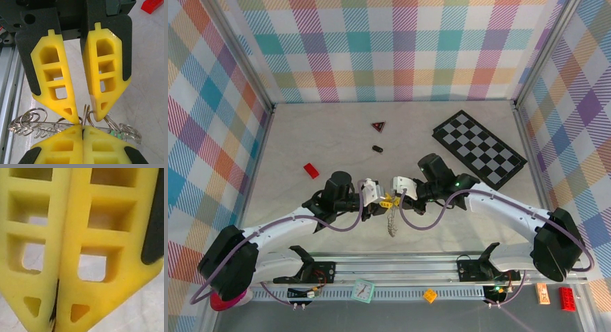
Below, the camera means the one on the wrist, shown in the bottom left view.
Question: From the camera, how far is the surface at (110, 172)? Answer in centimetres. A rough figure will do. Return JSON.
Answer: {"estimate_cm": 8}

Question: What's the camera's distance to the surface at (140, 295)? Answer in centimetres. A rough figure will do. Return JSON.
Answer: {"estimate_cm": 29}

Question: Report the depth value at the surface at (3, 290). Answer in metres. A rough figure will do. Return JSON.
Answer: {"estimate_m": 0.08}

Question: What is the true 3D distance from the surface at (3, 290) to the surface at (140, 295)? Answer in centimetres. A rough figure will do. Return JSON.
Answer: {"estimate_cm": 23}

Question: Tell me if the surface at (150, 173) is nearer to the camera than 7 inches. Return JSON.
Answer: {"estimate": true}

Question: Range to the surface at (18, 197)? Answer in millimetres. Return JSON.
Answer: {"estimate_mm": 77}

